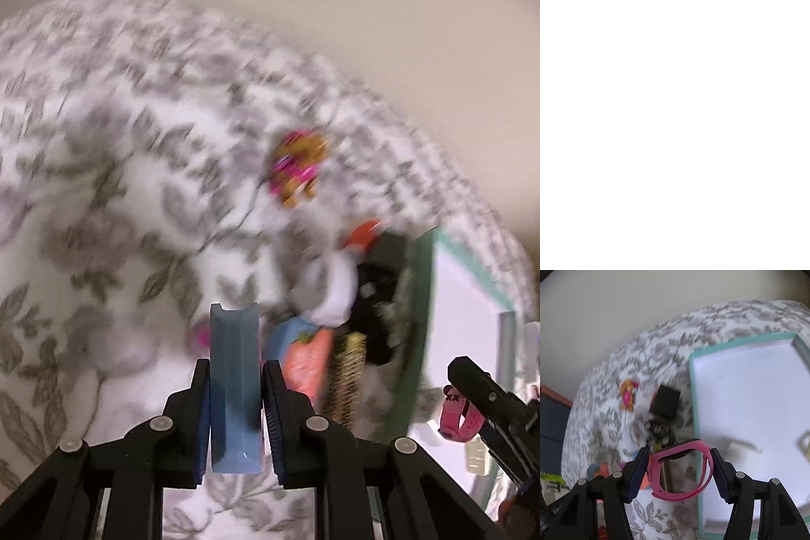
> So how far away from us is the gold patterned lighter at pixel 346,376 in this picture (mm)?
196
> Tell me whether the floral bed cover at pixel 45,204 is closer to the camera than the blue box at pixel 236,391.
no
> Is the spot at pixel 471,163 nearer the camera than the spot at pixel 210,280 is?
no
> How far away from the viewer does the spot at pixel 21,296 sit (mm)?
145
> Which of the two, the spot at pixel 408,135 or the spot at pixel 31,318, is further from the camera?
spot at pixel 408,135
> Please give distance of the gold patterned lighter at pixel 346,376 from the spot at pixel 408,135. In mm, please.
402
